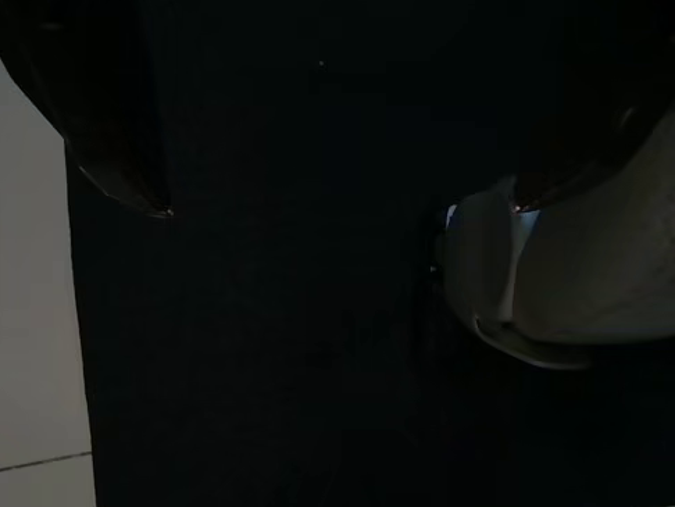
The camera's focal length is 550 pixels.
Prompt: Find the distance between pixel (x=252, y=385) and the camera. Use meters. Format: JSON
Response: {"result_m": 0.482}

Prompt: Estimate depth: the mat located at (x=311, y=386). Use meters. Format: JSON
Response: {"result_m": 0.478}

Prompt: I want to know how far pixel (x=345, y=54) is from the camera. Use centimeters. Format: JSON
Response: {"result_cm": 55.9}

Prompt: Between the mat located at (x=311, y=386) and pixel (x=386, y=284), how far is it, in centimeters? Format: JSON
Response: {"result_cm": 11.3}

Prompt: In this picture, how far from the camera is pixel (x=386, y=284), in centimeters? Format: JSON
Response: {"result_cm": 49.7}

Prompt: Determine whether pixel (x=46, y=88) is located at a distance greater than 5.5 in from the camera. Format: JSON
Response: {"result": false}

